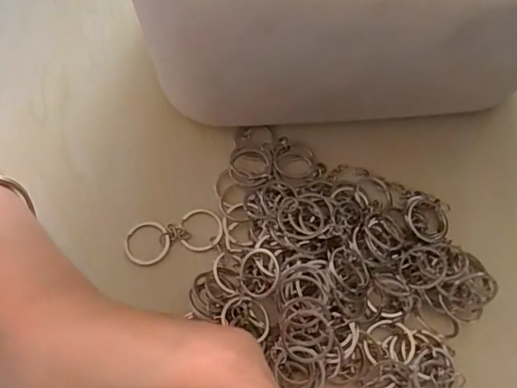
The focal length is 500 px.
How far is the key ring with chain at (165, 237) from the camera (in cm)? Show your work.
Endpoints: (124, 250), (224, 225)
Actual size ≈ 5.7 cm
Apparent size = √((224 − 124)² + (250 − 225)²) = 103 px
Depth = focal length × actual size / apparent size = 500 × 5.7 / 103 = 27.7 cm
